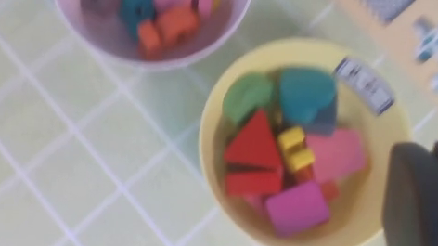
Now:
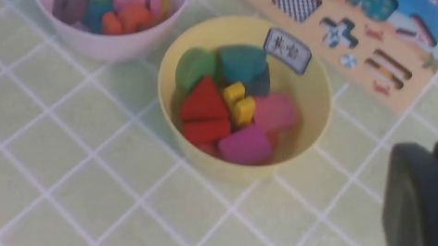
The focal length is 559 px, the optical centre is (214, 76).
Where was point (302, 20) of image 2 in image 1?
[388, 20]
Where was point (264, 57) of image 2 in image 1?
[333, 85]
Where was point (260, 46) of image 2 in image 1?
[330, 70]
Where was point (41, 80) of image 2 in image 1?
[67, 87]
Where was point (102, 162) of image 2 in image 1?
[132, 200]
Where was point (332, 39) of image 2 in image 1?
[423, 49]
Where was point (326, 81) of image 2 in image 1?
[408, 138]
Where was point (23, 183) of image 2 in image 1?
[45, 220]
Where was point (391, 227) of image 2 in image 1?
on the gripper
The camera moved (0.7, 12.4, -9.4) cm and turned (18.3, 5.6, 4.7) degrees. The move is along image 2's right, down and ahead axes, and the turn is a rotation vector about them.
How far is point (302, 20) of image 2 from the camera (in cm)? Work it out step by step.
In image 1: (388, 20)
Lens distortion: small
Corrected for the turn = (388, 20) rotated by (-18.3, -5.6, -4.7) degrees = (334, 188)
Parallax in y = 188 - 20 = 168 px
Pixels from centre = 188 - 76 = 112 px
Depth = (focal length · move down - pixels from centre · move ahead) / parallax = (559 · 12.4 - 112 · (-9.4)) / 168 = (6931.6 - (-1052.8)) / 168 = 7984.4 / 168 = 47.5 cm
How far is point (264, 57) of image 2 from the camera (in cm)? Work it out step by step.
In image 1: (333, 85)
Lens distortion: small
Corrected for the turn = (333, 85) rotated by (-18.3, -5.6, -4.7) degrees = (289, 261)
Parallax in y = 261 - 57 = 204 px
Pixels from centre = 261 - 76 = 185 px
Depth = (focal length · move down - pixels from centre · move ahead) / parallax = (559 · 12.4 - 185 · (-9.4)) / 204 = (6931.6 - (-1739)) / 204 = 8670.6 / 204 = 42.5 cm
